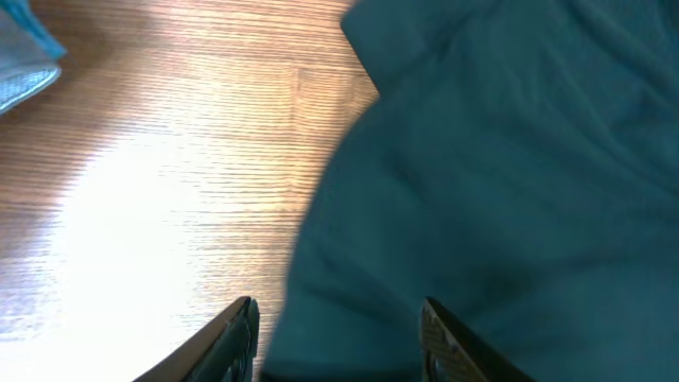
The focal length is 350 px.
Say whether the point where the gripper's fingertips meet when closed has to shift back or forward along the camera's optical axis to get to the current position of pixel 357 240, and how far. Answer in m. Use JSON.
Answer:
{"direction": "forward", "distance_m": 0.119}

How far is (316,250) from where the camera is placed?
8.41 inches

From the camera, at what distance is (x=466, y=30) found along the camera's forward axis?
0.235 m

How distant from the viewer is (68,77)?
0.192m

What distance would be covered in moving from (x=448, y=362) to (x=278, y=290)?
0.518 ft

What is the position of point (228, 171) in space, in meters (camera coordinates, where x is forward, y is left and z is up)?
(0.210, 0.068, 0.013)

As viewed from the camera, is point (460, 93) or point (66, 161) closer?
point (66, 161)

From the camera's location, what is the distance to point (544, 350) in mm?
224

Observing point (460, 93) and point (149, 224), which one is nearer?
point (149, 224)

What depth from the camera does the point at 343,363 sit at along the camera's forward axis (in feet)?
0.681

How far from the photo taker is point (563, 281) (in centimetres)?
23.0

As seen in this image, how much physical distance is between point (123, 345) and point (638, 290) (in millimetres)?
334

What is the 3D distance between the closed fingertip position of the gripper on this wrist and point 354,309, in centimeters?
12.1

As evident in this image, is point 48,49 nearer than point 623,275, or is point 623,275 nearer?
point 48,49

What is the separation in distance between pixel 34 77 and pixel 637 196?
37.4 centimetres

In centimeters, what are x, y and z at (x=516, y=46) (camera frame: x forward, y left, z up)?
(23.9, -12.3, 10.2)

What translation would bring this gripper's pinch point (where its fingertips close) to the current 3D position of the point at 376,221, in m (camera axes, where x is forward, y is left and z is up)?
(0.123, -0.023, 0.015)

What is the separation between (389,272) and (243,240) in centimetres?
9.2

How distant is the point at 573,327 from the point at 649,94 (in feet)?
0.593

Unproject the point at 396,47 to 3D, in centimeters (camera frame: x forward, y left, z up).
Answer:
(23.1, -3.8, 9.8)

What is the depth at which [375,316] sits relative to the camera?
0.211 metres

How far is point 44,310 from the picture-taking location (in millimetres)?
185

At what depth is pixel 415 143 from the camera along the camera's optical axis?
0.740 feet

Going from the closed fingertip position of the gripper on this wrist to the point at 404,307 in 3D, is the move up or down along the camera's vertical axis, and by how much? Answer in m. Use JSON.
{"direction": "down", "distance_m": 0.037}

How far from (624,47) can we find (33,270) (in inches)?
16.13
